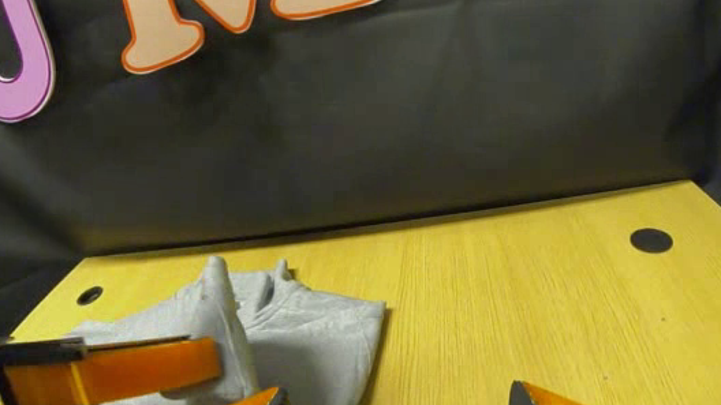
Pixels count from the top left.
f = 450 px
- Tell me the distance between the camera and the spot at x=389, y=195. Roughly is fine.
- approx. 59 centimeters
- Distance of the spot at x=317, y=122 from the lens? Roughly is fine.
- approx. 56 centimeters
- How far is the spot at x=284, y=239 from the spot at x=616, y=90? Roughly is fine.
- approx. 53 centimeters
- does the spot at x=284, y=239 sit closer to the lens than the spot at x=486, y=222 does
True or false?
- false
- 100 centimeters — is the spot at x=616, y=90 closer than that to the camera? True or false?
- true
